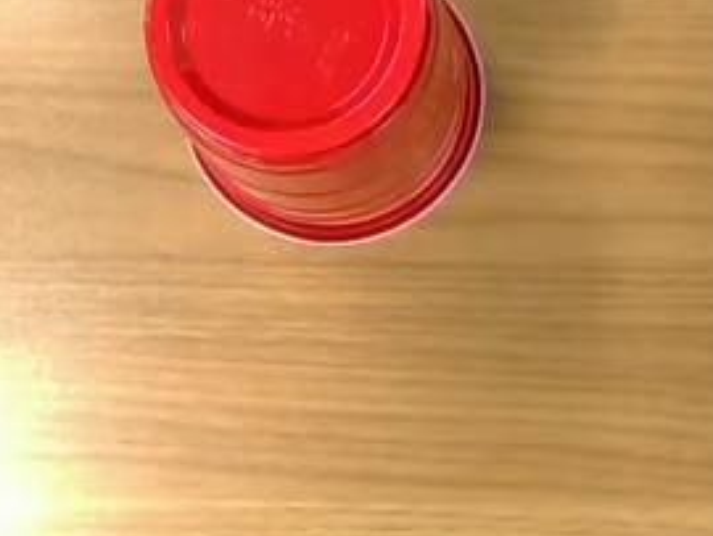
### I'd like to know which is nearer the camera: the point at (x=452, y=368) or the point at (x=423, y=96).
The point at (x=423, y=96).

### Is the point at (x=191, y=64) or is the point at (x=320, y=246) the farther one from the camera?
The point at (x=320, y=246).

### Is it the point at (x=252, y=165) or the point at (x=584, y=6) that's closer to the camera?
The point at (x=252, y=165).

### need distance the point at (x=452, y=368) to the point at (x=252, y=165)
(Unit: centimetres) Roughly is fine.
About 13 cm.

### please estimate depth for the point at (x=294, y=64)
(Unit: centimetres) Roughly is fine.
About 22 cm.

